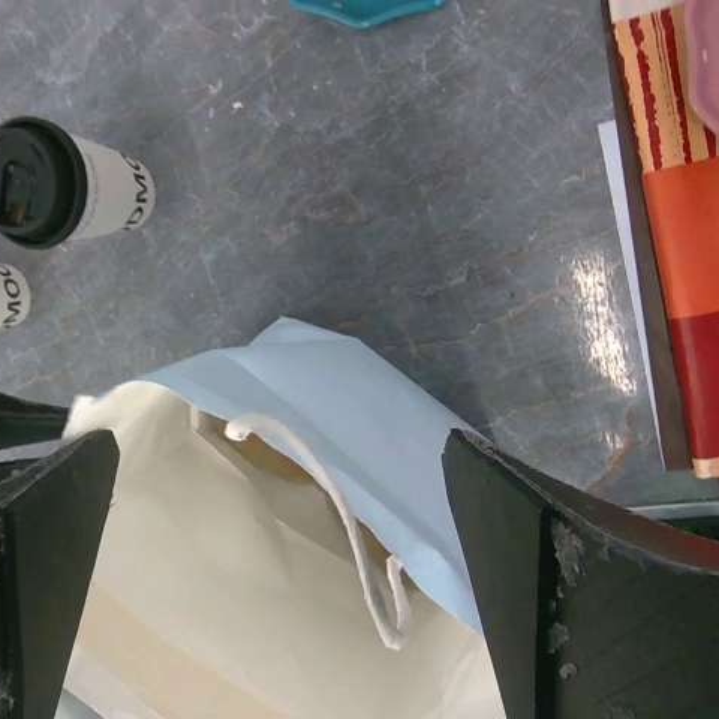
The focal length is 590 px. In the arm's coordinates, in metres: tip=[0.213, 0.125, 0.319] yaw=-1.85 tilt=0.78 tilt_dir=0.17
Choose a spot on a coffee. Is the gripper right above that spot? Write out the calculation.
Coffee: pixel (51, 187)
Where the gripper would land: (448, 319)
Error right in the picture ≈ -0.242 m
Error up in the picture ≈ 0.092 m
Picture right, in the arm's axes = (cos(yaw), sin(yaw)) = (cos(-1.85), sin(-1.85)) = (-0.276, -0.961)
Picture up, in the arm's axes = (-sin(yaw), cos(yaw)) = (0.961, -0.276)
Move = error right × picture right + error up × picture up = -0.242 × (-0.276, -0.961) + 0.092 × (0.961, -0.276) = (0.155, 0.207) m
Goal = tip + move = (0.213, 0.125) + (0.155, 0.207) = (0.368, 0.332) m
Distance to move = √(0.155² + 0.207²) = 0.259 m
Lined up (within 0.02 m)? 0.259 ≥ 0.02, so no
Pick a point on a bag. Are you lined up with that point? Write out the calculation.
Bag: pixel (286, 632)
Where the gripper would land: (448, 319)
Error right in the picture ≈ -0.065 m
Error up in the picture ≈ -0.175 m
Picture right, in the arm's axes = (cos(yaw), sin(yaw)) = (cos(-1.85), sin(-1.85)) = (-0.276, -0.961)
Picture up, in the arm's axes = (-sin(yaw), cos(yaw)) = (0.961, -0.276)
Move = error right × picture right + error up × picture up = -0.065 × (-0.276, -0.961) + (-0.175) × (0.961, -0.276) = (-0.150, 0.111) m
Goal = tip + move = (0.213, 0.125) + (-0.150, 0.111) = (0.063, 0.236) m
Distance to move = √((-0.150)² + 0.111²) = 0.187 m
Lined up (within 0.02 m)? 0.187 ≥ 0.02, so no
